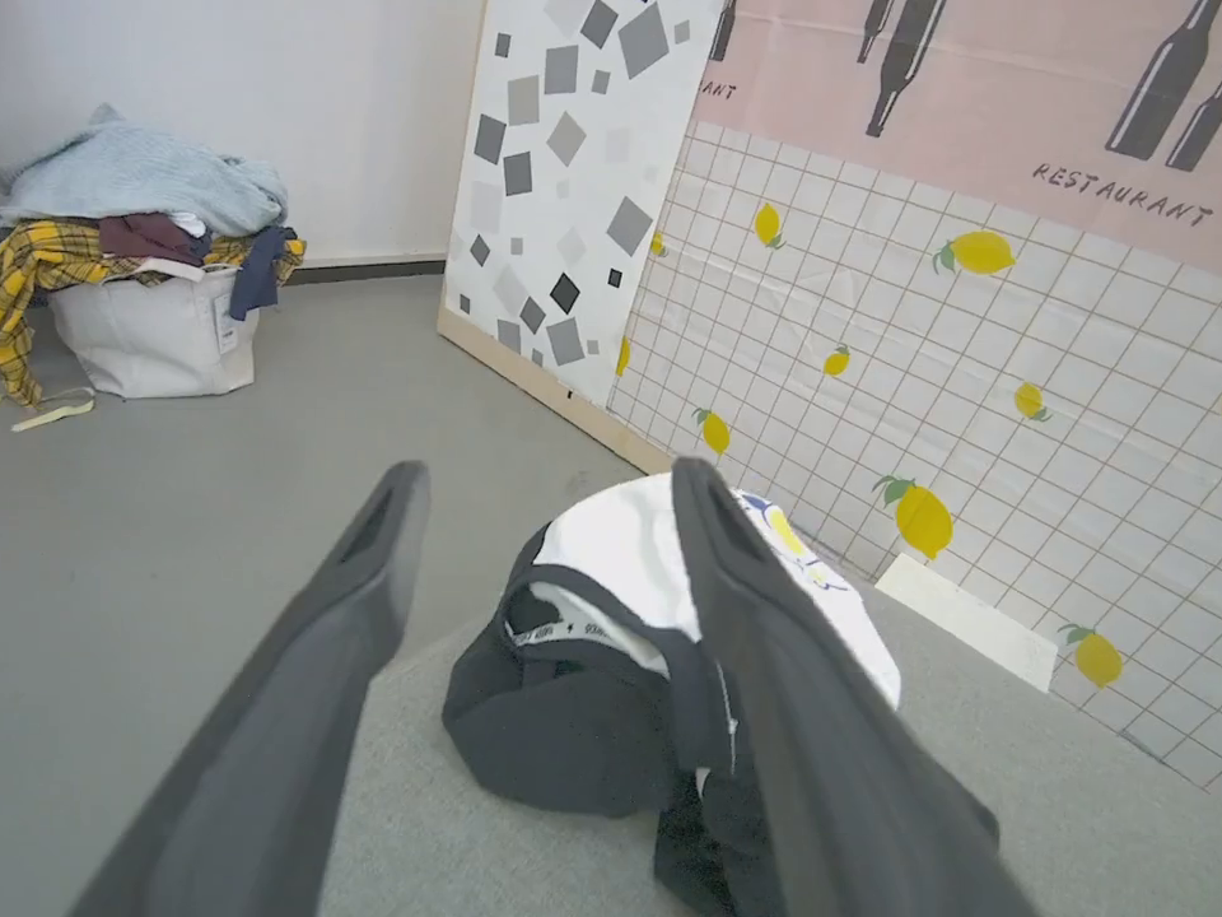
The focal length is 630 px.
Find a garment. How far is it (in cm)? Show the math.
Location: (117, 170)
Opposite edges: (20, 163), (279, 177)
Apparent span = √((279 - 20)² + (177 - 163)²) = 259 px
True span ≈ 44.9 cm
Distance from the camera = focal length × true span / apparent span = 630 × 44.9 / 259 = 109.2 cm
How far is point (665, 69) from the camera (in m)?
1.027
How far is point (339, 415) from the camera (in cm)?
128.0
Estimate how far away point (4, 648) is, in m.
0.722
